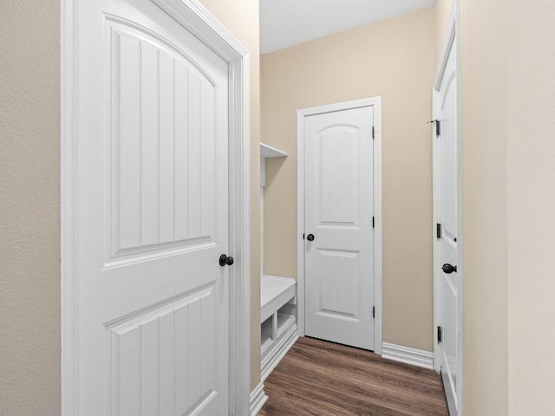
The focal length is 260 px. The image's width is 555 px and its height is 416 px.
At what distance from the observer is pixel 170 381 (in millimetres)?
1050

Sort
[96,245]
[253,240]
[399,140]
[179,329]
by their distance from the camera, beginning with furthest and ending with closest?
[399,140] → [253,240] → [179,329] → [96,245]

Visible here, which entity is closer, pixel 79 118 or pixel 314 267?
pixel 79 118

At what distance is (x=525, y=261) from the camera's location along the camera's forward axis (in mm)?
532

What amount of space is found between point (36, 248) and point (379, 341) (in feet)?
7.35

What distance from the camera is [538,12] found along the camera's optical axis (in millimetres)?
499

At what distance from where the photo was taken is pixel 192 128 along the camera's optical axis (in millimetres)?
1164

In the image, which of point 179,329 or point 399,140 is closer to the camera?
point 179,329

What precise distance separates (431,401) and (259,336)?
111cm

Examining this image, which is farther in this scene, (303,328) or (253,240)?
(303,328)

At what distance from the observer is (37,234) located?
2.02 ft

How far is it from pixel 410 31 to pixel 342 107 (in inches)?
28.4

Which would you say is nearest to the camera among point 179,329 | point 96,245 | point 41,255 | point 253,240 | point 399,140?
point 41,255

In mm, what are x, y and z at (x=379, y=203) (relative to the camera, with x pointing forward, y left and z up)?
(2102, -824, 39)

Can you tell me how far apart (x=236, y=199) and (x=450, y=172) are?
3.88ft

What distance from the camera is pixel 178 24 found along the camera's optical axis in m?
1.09

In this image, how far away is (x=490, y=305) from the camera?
2.34 feet

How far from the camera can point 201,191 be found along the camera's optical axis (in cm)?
122

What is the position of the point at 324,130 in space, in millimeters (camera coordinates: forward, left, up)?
(2309, -420, 690)

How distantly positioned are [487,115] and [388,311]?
1.75 metres

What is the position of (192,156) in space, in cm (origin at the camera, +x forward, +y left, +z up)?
(116, 38, 23)

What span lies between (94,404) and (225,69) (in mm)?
1487

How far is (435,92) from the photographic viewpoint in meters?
1.86
